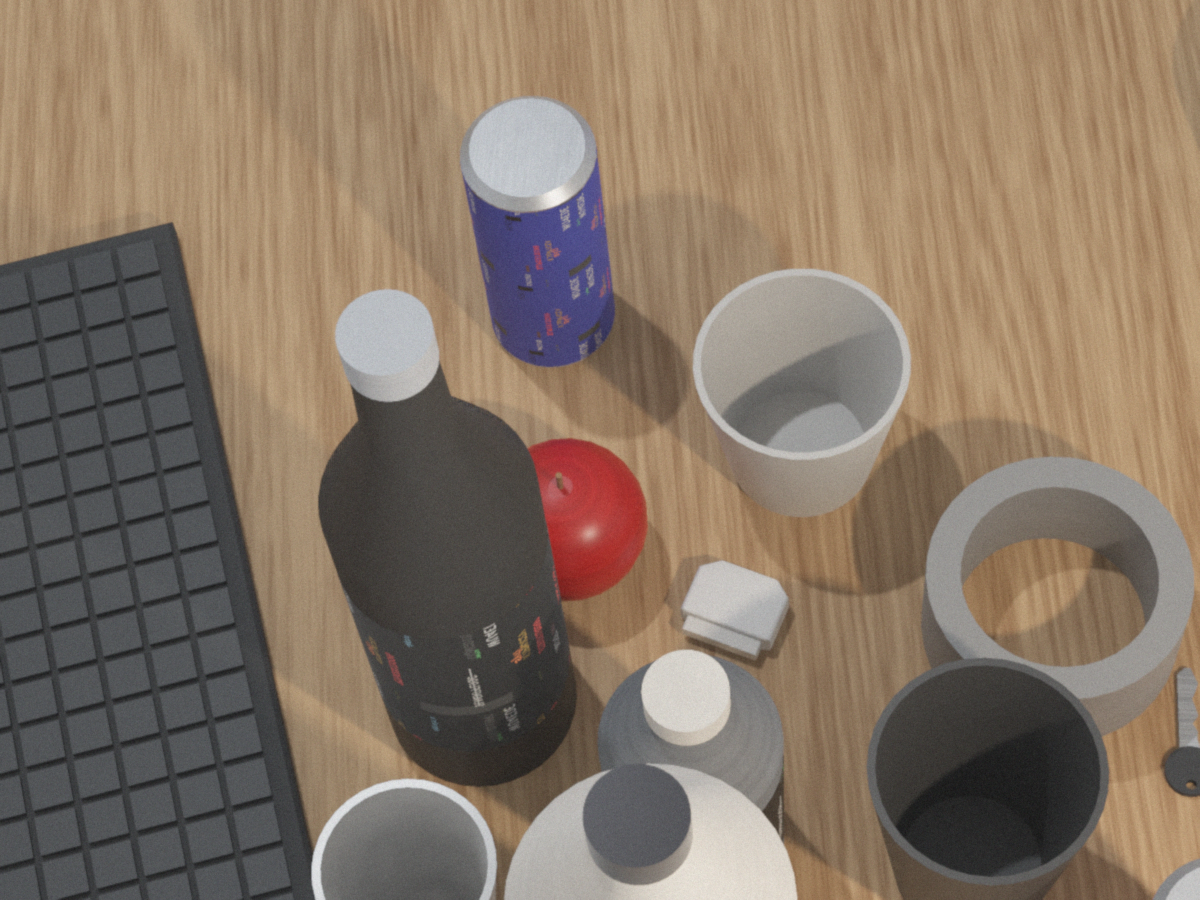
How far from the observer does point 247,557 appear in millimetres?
1149

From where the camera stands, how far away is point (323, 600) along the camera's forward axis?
1.144 meters

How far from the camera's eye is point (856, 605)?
1128 mm

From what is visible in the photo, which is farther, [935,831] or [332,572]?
[332,572]

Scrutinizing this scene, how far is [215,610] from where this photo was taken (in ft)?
3.694

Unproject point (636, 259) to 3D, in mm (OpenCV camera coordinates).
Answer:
(16, -82, 1207)

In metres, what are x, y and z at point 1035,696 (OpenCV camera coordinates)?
(0.157, 0.089, 1.006)

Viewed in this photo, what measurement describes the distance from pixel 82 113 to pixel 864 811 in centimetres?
47.8

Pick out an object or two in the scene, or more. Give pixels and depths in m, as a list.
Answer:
- bottle (444,558): 0.927 m
- cup (801,386): 1.166 m

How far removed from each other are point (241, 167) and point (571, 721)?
30.6cm

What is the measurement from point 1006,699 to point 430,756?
22.6cm

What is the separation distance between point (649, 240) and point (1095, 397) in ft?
0.666

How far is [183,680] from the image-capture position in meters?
1.113

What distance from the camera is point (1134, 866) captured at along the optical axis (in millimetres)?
1072

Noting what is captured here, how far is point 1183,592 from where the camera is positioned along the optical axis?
107.0 cm

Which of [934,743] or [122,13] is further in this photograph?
[122,13]

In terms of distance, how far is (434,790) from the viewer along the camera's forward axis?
1006mm

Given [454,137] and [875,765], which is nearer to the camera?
[875,765]
